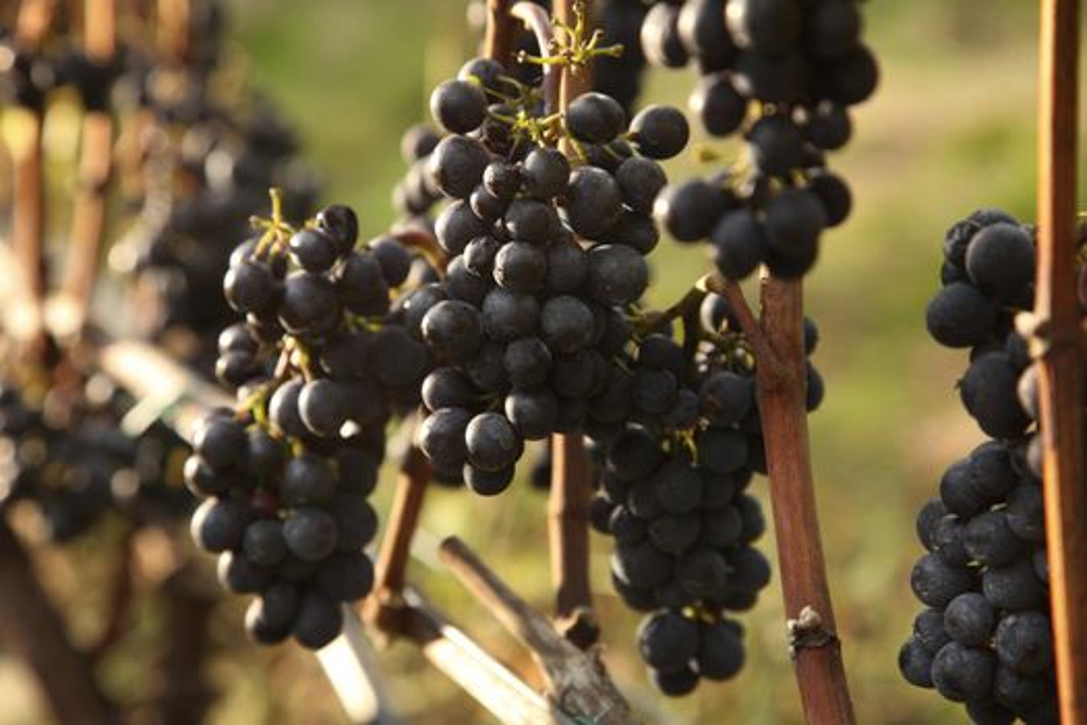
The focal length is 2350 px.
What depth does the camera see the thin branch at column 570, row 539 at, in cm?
About 54.8 centimetres.

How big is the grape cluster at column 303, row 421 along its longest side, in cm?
It measures roughly 9.8 centimetres.

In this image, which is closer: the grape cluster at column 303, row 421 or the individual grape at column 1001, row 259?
The individual grape is closer.

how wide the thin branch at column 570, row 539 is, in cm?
0.9 centimetres or so.

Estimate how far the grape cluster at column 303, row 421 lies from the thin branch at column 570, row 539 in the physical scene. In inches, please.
Close to 2.9 inches.

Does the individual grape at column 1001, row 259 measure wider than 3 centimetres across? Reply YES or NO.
NO

